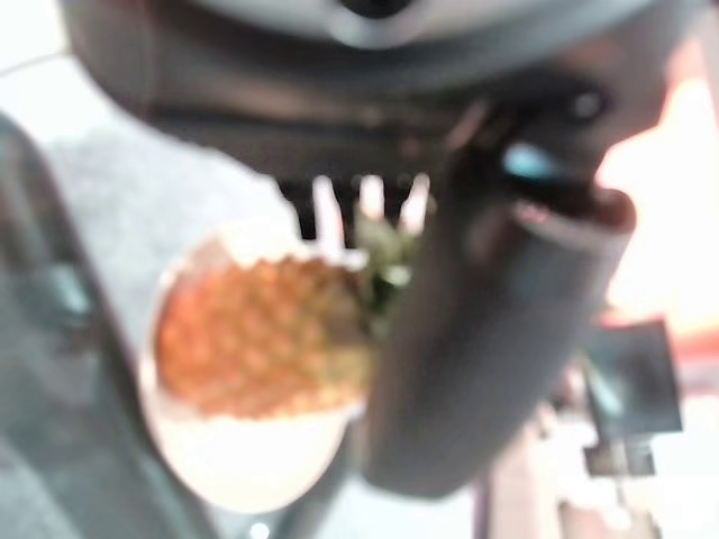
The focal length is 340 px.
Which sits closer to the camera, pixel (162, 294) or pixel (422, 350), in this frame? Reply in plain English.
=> Pixel (422, 350) is closest.
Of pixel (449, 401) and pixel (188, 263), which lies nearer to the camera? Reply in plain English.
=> Pretty sure it's pixel (449, 401).
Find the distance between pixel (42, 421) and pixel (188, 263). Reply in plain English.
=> ~101 millimetres
